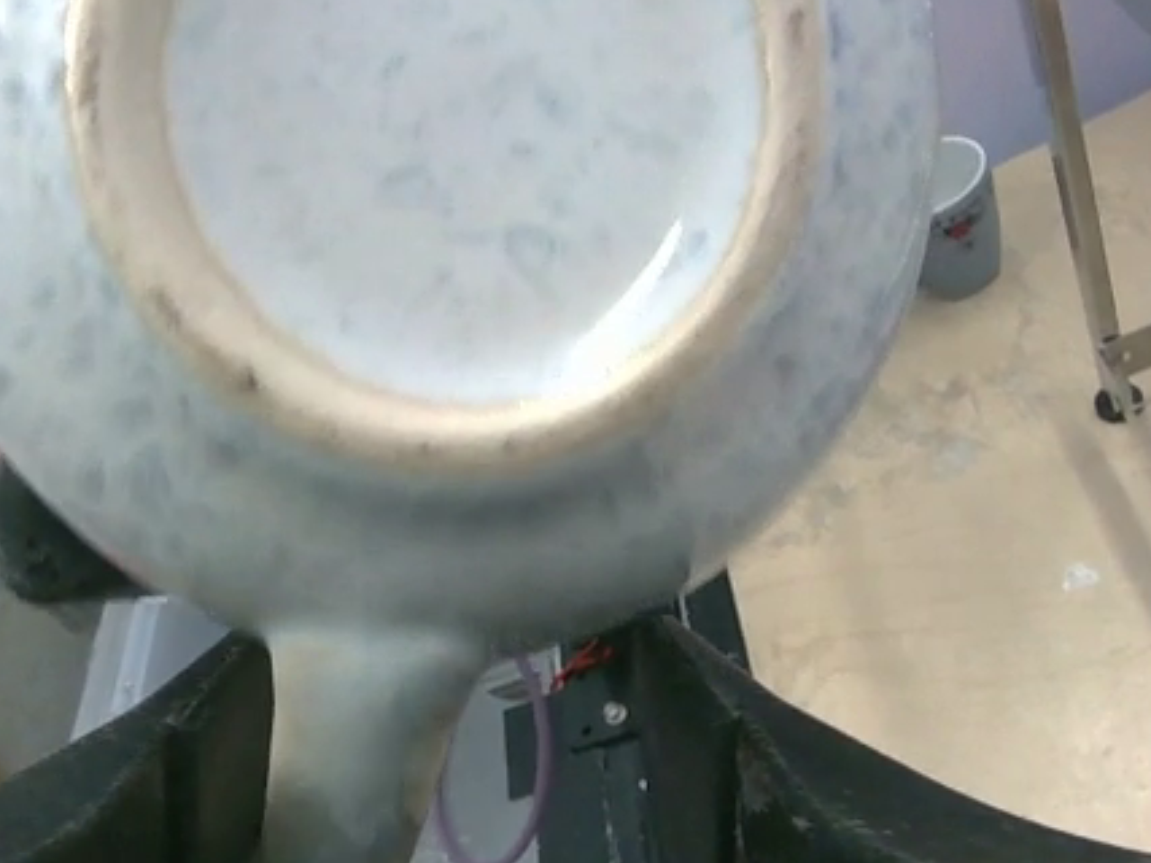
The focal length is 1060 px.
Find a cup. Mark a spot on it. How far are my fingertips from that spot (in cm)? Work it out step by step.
Where the fingertips would meet: at (457, 633), depth ~ 15.0 cm
Cup: at (966, 238), depth ~ 64.6 cm
Ahead = object depth - fingertip depth = 64.6 - 15.0 = 49.6 cm
Right of the fingertips ~ 30.9 cm
Down from the fingertips ~ -18.9 cm
Total distance = sqrt(ahead**2 + right**2 + down**2) = sqrt(49.6**2 + 30.9**2 + (-18.9)**2) = 61.4 cm
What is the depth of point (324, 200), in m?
0.074
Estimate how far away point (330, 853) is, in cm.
10.6
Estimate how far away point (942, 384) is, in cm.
66.5
